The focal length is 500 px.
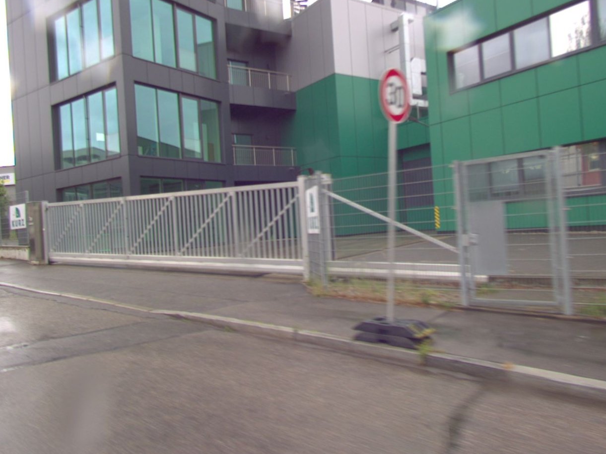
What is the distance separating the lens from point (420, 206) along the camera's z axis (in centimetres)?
2630

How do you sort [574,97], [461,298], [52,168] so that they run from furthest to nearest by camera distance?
[52,168]
[574,97]
[461,298]

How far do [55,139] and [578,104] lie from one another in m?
22.4

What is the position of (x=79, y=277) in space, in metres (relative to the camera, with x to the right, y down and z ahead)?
(-6.30, 1.37, 13.83)

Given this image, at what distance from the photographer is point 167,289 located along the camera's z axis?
1048 cm

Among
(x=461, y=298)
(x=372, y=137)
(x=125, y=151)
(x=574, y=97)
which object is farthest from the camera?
(x=372, y=137)

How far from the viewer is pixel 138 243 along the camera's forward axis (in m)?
14.0

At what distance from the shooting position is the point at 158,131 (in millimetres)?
22209

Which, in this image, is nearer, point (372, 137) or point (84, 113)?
point (84, 113)

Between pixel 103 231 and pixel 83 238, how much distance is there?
132cm

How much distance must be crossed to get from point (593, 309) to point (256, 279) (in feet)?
23.8

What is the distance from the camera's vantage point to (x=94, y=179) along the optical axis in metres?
22.1

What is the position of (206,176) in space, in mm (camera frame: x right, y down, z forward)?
(-4751, -2422, 24181)

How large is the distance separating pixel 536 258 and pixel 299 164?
73.3ft

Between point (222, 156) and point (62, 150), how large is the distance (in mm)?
7844

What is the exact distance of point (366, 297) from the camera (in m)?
8.12

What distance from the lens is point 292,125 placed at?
94.4 feet

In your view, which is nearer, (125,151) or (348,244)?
(348,244)

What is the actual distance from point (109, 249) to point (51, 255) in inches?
146

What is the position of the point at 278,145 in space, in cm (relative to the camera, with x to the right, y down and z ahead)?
(-146, -476, 2966)

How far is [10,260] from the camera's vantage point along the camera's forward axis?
714 inches

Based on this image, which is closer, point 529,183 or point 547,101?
point 529,183

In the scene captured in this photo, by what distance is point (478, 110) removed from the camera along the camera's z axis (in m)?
17.1
